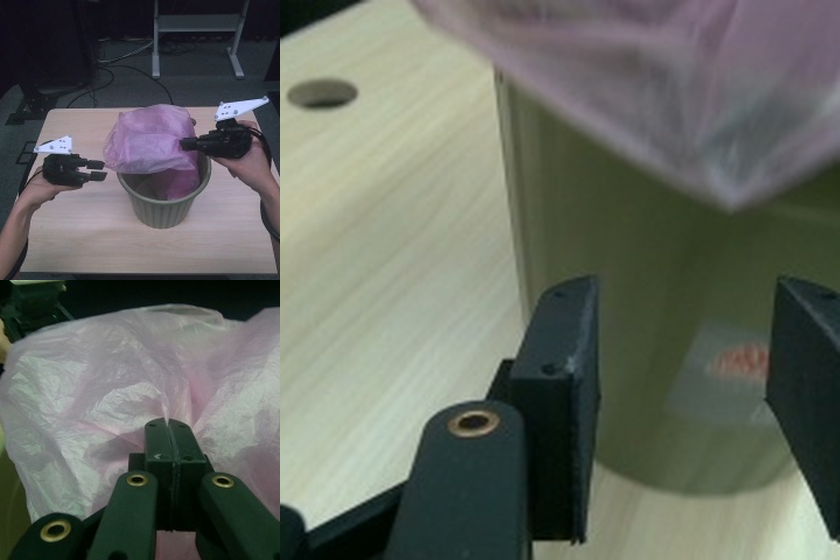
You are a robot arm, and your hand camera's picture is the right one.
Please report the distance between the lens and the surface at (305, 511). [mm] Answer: Estimated at 247 millimeters.
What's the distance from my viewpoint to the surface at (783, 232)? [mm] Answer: The camera is 137 millimeters from the surface at (783, 232).
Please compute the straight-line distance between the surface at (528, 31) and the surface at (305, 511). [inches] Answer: Around 8.3 inches.
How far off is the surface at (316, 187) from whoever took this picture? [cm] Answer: Looks like 39.5 centimeters.
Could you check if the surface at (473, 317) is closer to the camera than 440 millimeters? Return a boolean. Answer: True
